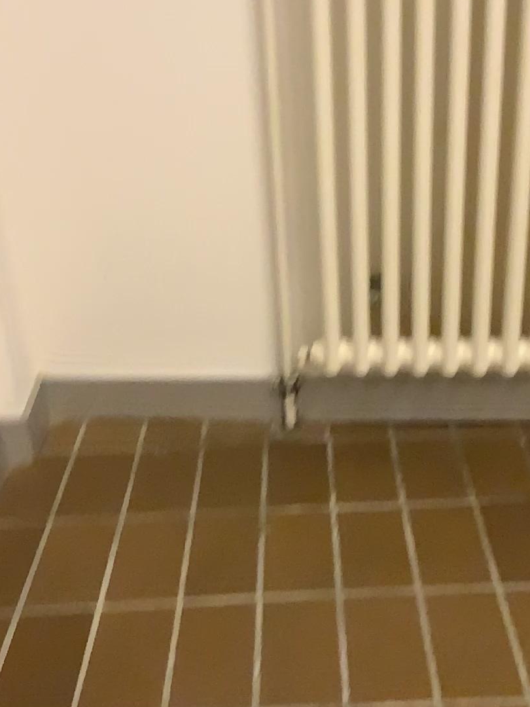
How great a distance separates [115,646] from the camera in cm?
127

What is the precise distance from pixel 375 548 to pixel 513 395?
430 mm

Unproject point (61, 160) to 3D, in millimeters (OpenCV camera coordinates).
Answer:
(-315, -298, 1674)

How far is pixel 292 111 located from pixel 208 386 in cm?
50

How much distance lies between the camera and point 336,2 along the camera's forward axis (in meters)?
1.46

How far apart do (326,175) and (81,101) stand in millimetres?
387

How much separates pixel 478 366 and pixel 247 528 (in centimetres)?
45

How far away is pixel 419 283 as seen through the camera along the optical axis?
1.60 meters

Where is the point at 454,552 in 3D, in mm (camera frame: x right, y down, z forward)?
(257, 271, 1400)

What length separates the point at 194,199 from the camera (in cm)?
167

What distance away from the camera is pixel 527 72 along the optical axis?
1458 millimetres

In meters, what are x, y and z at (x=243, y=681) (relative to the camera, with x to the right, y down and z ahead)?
(-0.03, 0.38, 1.20)

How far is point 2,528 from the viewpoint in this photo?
1515mm

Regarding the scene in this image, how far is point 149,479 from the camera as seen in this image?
1614mm

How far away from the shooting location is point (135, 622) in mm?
1308

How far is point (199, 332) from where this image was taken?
1783 mm
